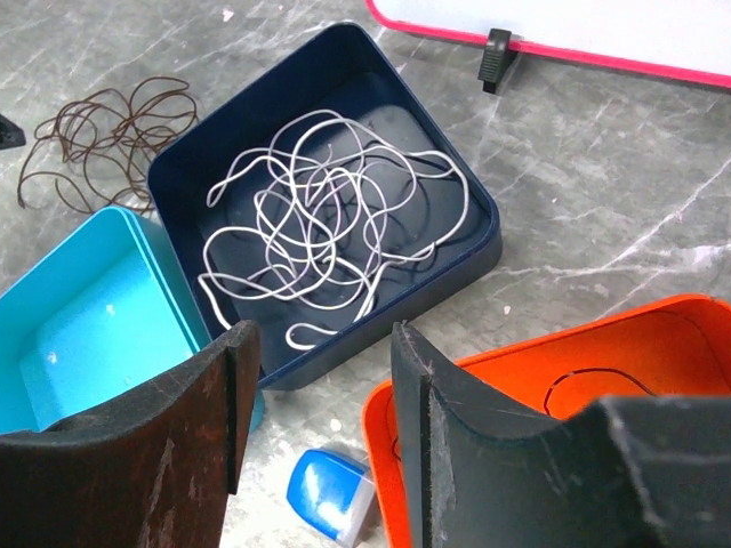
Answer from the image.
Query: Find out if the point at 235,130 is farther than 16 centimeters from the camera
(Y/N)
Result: Y.
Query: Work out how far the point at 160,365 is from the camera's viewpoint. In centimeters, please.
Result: 36.8 centimeters.
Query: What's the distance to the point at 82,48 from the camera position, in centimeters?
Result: 48.3 centimeters.
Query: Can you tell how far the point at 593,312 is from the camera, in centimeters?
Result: 29.4 centimeters.
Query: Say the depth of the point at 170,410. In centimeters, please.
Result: 7.8 centimeters.
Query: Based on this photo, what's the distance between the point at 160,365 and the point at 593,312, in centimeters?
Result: 30.1 centimeters.
